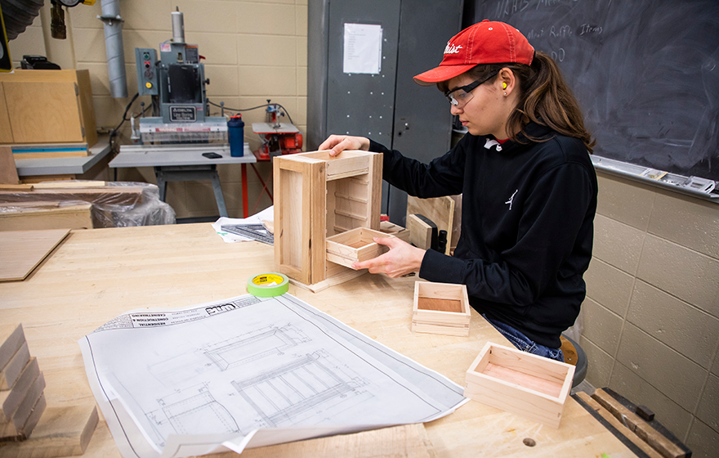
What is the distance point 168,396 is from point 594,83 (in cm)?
195

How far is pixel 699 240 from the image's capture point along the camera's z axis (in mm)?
1451

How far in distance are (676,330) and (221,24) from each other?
3324mm

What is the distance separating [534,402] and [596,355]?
150cm

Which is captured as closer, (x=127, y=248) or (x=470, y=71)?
(x=470, y=71)

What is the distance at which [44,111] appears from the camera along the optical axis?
97.4 inches

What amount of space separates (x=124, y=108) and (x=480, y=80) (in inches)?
118

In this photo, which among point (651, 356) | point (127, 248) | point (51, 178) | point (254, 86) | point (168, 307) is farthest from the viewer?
point (254, 86)

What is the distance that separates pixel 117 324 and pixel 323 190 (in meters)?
0.56

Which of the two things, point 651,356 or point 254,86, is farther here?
point 254,86

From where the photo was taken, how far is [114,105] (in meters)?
3.17

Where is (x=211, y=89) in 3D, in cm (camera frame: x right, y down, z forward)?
(-115, -108, 331)

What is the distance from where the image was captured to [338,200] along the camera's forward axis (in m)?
1.37

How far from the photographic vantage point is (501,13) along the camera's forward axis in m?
2.50

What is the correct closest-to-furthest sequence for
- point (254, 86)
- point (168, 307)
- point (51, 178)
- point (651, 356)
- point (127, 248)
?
point (168, 307) < point (127, 248) < point (651, 356) < point (51, 178) < point (254, 86)

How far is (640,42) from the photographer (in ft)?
5.28

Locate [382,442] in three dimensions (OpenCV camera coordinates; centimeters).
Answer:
(3, 31, 62)

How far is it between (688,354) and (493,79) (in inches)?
48.8

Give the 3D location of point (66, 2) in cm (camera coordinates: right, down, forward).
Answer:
(-86, -66, 126)

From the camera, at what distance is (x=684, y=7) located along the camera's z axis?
146 cm

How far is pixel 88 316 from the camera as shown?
98cm

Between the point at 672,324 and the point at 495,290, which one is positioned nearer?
the point at 495,290

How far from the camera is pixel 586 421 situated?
71cm
